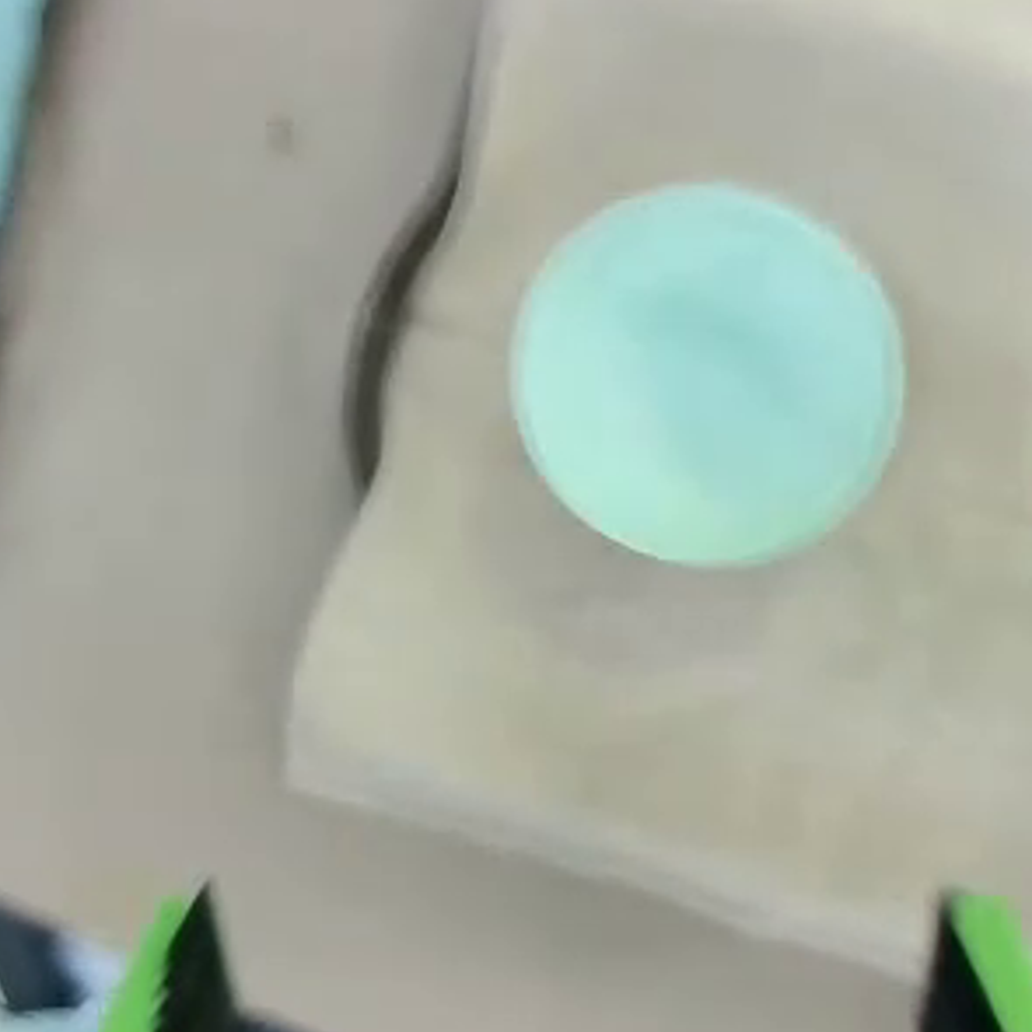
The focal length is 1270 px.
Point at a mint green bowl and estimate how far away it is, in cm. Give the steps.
Position in the image: (704, 372)
Edges: (512, 376), (900, 376)
Apparent size = 900 - 512 = 388 px
Real size ≈ 11.6 cm
Distance = focal length · real size / apparent size = 1270 · 11.6 / 388 = 38.0 cm
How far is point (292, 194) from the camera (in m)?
0.436
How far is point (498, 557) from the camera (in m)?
0.439
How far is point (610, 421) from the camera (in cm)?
39.2
